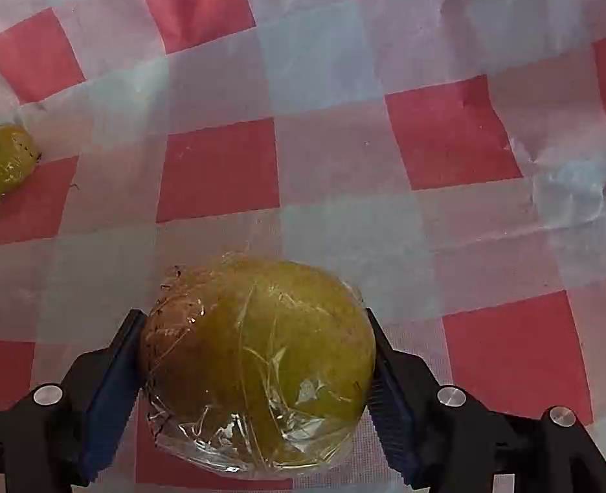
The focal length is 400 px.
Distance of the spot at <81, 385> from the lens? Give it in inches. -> 3.0 in.
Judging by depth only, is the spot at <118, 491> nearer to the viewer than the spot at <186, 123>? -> Yes.
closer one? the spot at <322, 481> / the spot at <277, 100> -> The spot at <322, 481>.
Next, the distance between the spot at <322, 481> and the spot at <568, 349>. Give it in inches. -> 4.0 in.
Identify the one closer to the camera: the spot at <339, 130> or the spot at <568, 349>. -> The spot at <568, 349>.
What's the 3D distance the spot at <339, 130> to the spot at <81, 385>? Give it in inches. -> 6.1 in.
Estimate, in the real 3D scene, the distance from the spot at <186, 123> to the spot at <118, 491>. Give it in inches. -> 7.0 in.
